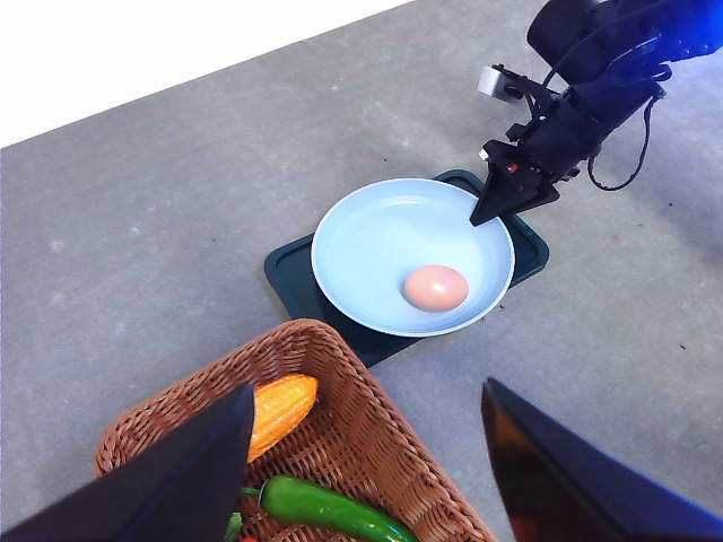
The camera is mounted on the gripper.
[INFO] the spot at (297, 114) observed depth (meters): 0.70
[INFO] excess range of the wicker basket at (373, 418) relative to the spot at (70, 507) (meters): 0.32
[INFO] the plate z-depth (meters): 0.56
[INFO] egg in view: yes
